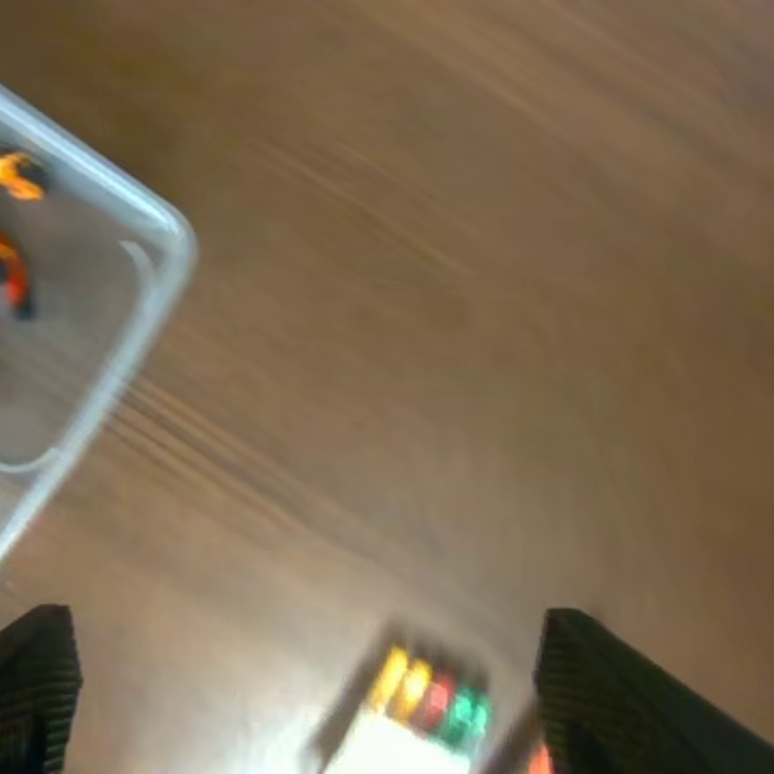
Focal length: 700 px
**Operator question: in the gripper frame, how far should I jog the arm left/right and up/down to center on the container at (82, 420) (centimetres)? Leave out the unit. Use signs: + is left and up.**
12.3, -10.9

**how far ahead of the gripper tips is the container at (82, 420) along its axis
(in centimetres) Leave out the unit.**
27.5

